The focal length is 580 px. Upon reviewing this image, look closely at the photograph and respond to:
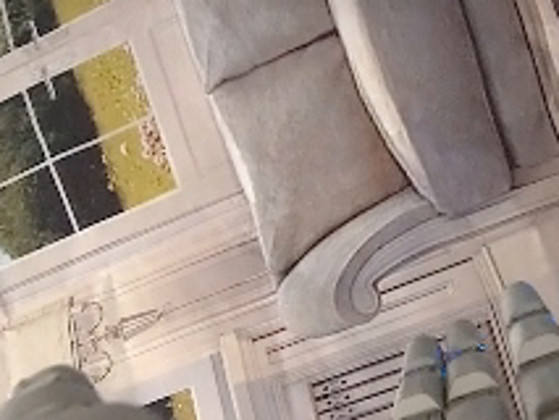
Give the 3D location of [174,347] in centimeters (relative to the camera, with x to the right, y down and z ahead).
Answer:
(-10.4, 13.4, 62.6)

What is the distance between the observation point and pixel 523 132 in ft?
1.76

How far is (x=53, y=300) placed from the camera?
2.287 ft

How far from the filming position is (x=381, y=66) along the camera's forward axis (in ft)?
1.91

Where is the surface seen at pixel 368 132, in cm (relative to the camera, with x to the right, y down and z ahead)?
(9.3, -7.0, 59.0)

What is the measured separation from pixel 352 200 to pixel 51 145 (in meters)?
0.34

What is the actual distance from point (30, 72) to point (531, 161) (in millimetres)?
536

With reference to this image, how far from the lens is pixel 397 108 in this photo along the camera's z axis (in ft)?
1.90

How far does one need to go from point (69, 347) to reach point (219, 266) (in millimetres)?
188

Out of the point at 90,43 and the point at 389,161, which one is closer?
the point at 389,161

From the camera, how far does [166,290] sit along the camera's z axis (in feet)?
2.12

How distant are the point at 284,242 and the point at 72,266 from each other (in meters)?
0.25

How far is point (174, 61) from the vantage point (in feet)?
2.15

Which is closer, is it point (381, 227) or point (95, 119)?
point (381, 227)

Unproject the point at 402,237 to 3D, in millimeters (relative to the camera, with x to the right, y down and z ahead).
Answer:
(123, 25, 561)

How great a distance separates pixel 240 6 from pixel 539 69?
0.30m

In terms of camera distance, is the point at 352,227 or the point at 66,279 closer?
the point at 352,227

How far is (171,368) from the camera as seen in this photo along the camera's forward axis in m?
0.62

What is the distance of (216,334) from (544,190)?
35.2 centimetres

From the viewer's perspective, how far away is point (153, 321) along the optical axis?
643 mm

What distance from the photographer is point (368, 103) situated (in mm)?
589
